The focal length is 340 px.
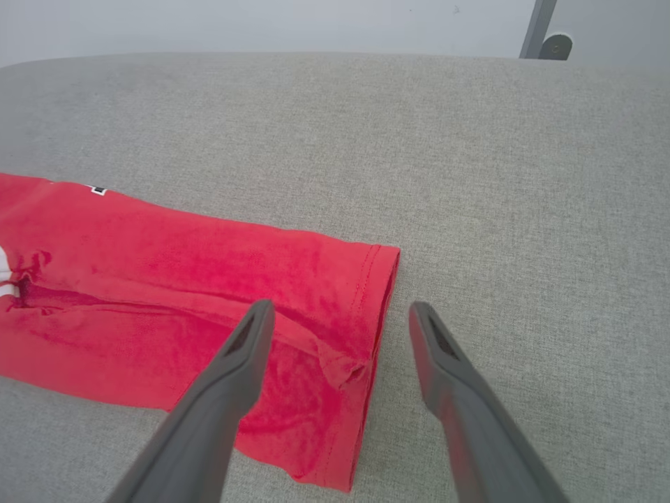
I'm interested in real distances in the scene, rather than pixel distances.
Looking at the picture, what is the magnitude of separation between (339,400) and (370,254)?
85 millimetres

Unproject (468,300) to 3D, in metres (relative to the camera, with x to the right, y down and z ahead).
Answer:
(0.082, 0.030, 0.208)

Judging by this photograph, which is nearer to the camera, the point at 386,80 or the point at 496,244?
the point at 496,244

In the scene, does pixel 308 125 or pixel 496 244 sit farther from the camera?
pixel 308 125

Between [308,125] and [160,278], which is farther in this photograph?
[308,125]

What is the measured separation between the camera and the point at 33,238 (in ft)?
0.852

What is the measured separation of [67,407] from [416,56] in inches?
16.52

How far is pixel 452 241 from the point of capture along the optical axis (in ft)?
0.747

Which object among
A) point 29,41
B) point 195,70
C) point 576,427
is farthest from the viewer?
point 29,41

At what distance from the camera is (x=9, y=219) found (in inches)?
10.60

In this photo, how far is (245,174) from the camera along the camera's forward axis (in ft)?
0.923

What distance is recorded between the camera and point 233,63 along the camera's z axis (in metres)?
0.396

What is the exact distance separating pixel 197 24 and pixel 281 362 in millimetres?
640

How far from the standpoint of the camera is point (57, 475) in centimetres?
20.7

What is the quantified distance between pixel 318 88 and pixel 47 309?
290mm

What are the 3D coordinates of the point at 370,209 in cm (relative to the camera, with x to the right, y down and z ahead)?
(2.7, -3.0, 24.8)

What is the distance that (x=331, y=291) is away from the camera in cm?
20.3

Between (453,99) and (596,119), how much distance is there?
11.3cm

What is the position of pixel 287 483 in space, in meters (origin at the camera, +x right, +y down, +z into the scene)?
(-0.025, 0.124, 0.182)

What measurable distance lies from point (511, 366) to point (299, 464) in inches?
4.97

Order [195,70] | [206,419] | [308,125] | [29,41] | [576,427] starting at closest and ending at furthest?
[206,419] → [576,427] → [308,125] → [195,70] → [29,41]

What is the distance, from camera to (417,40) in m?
0.522

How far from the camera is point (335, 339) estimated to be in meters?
0.189
